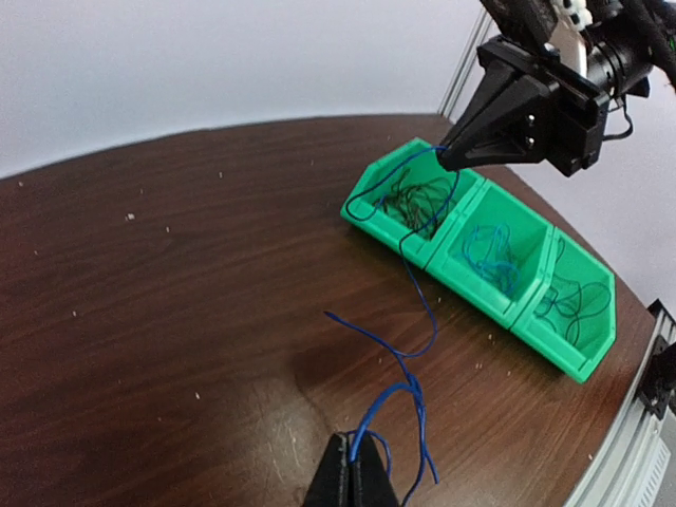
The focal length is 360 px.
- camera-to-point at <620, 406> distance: 36.2 centimetres
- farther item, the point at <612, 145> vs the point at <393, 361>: the point at <612, 145>
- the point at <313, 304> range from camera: 35.9 centimetres
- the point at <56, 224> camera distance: 33.1 centimetres
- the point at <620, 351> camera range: 43.2 centimetres
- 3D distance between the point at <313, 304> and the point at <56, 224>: 33.2 centimetres
